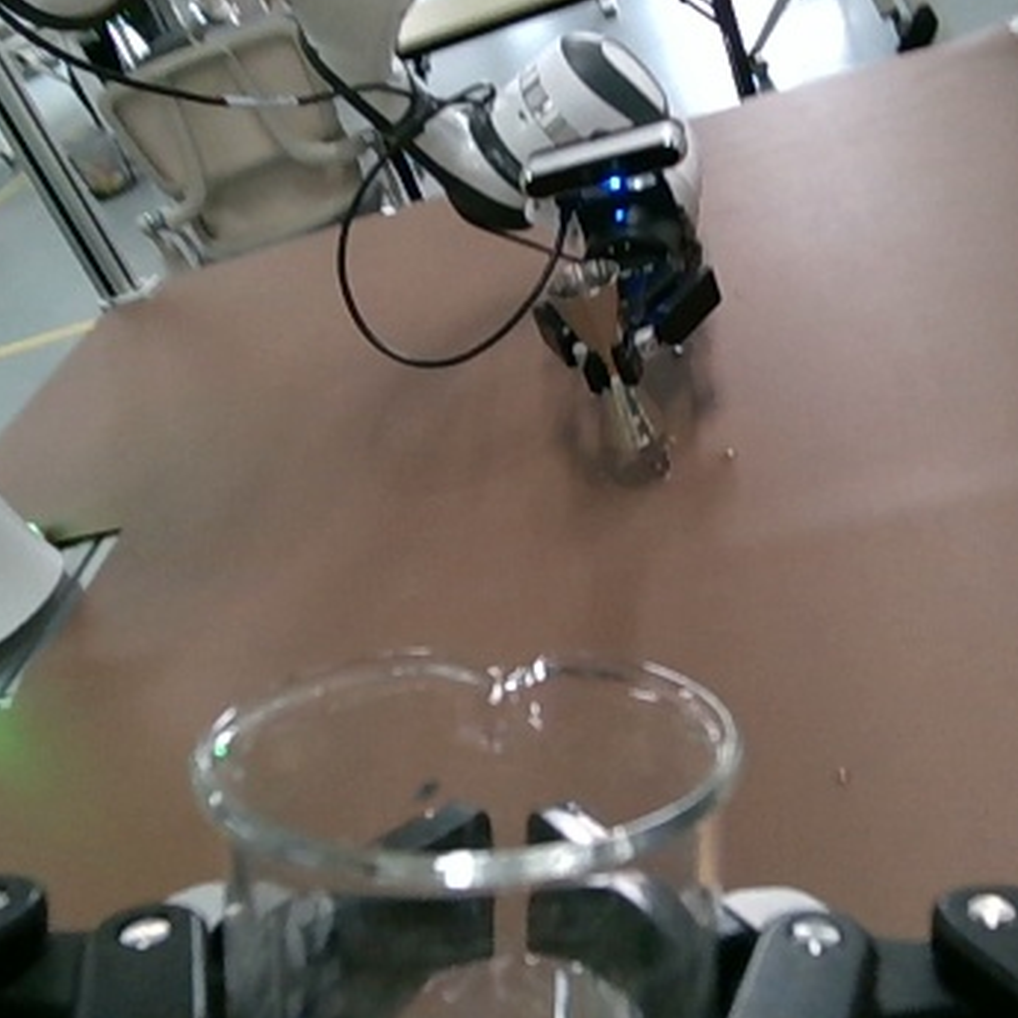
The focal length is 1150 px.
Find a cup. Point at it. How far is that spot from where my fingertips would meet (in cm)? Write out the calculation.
Where the fingertips would meet: at (522, 834), depth ~ 16.4 cm
Cup: at (476, 892), depth ~ 10.2 cm
Ahead = object depth - fingertip depth = 10.2 - 16.4 = -6.2 cm
Right of the fingertips ~ 0.0 cm
Down from the fingertips ~ -1.7 cm
Straight-line distance = sqrt(ahead**2 + right**2 + down**2) = sqrt((-6.2)**2 + 0.0**2 + (-1.7)**2) = 6.4 cm
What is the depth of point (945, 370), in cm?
75.6
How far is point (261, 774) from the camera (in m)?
0.13
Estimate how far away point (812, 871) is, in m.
0.49
